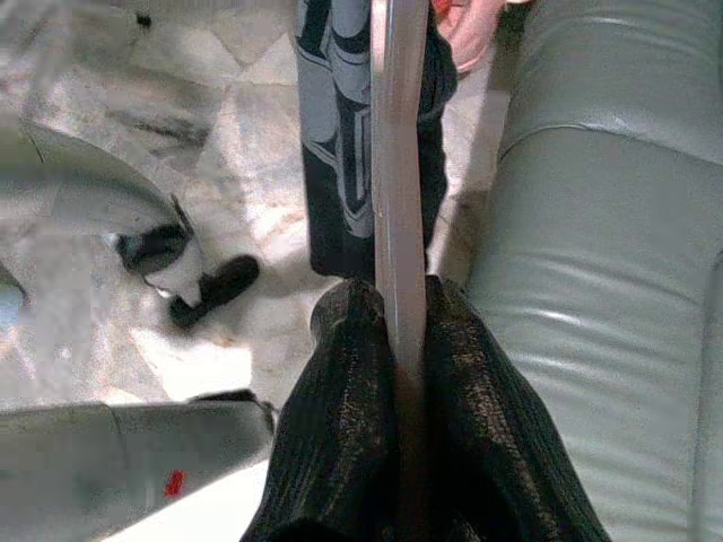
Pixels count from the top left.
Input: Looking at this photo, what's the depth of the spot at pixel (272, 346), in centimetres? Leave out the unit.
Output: 79.9
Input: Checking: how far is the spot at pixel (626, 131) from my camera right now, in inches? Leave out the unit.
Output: 18.8
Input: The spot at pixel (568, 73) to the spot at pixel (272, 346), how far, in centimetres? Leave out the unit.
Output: 60.4
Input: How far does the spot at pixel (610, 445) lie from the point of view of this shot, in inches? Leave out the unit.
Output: 14.9
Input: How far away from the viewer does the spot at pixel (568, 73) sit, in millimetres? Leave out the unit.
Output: 512
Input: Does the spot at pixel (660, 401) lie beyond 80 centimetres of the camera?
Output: no
